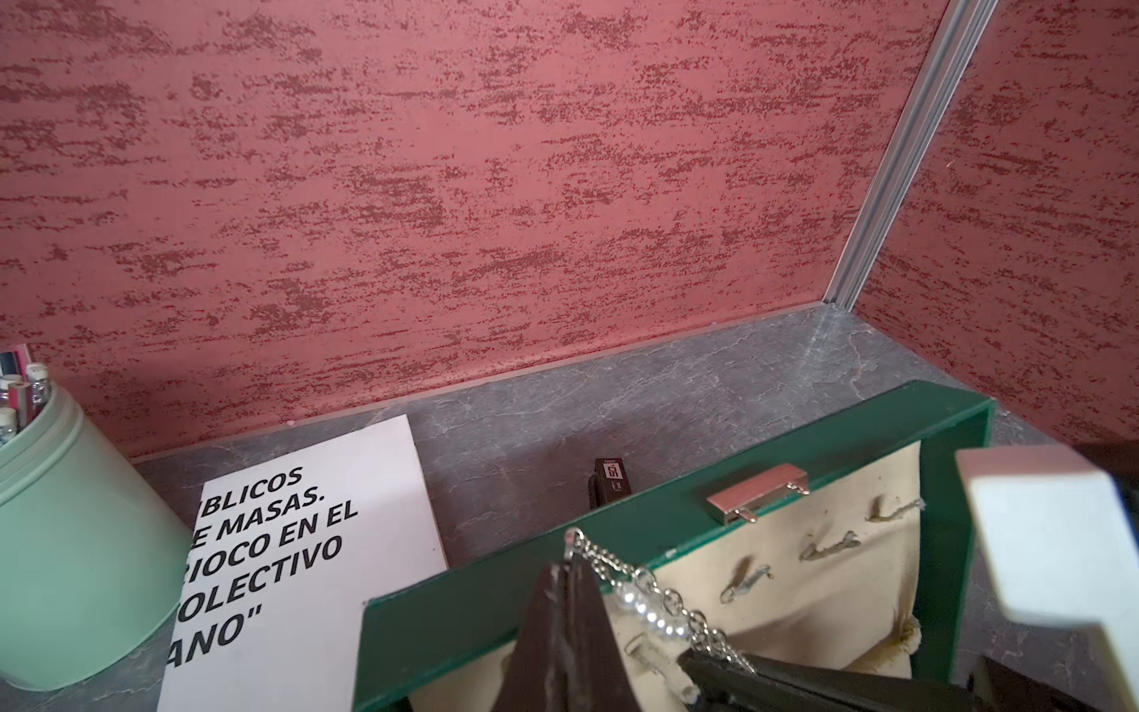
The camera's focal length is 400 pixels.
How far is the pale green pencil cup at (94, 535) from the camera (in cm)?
23.9
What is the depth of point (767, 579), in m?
0.15
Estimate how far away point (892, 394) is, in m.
0.17
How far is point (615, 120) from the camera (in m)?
0.40
